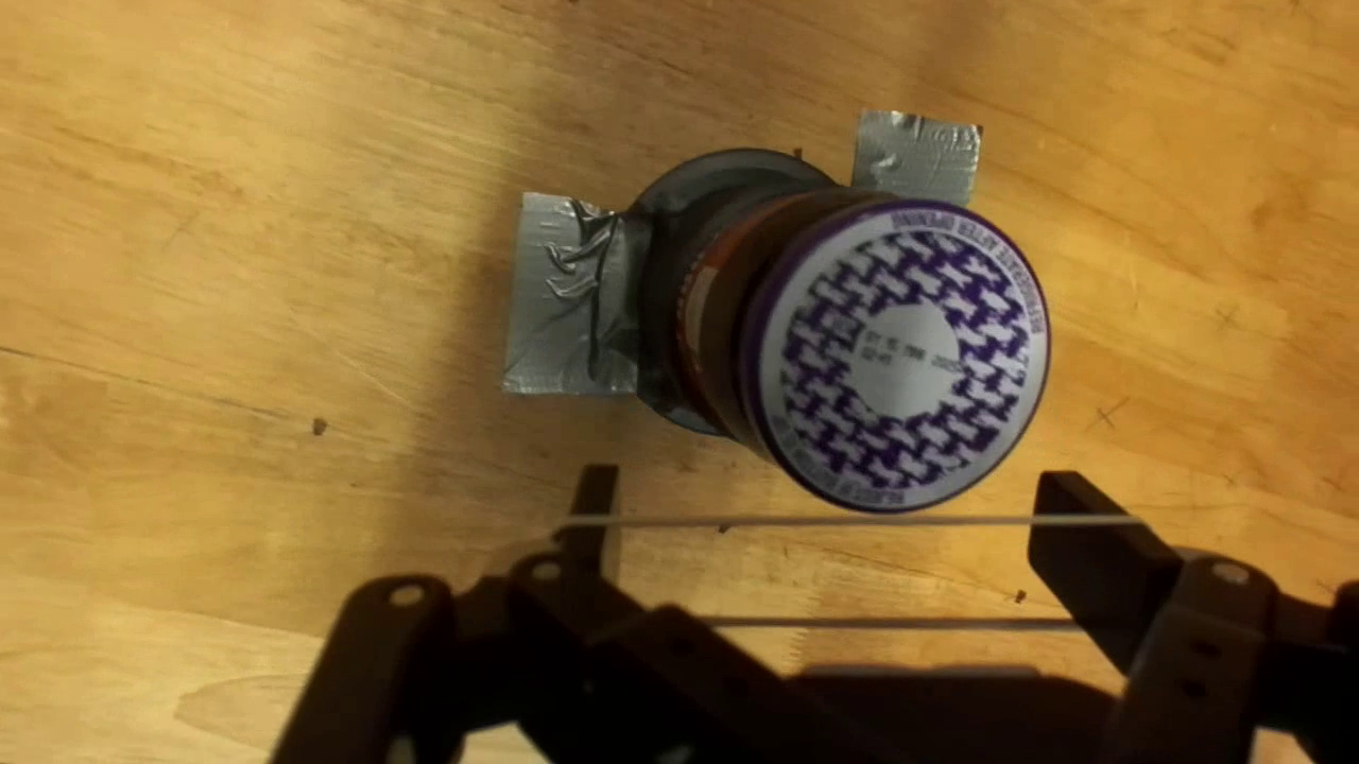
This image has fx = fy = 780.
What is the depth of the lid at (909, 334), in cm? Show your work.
Physical span ≈ 6.4 cm
Edge pixels: (804, 484), (988, 223)
Span in pixels = √((988 - 804)² + (484 - 223)²) = 319 px
Distance = focal length · physical span / span in pixels = 780 · 6.4 / 319 = 15.6 cm
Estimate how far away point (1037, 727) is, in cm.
8.7
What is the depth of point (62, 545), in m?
0.27
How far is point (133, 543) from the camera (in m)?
0.27
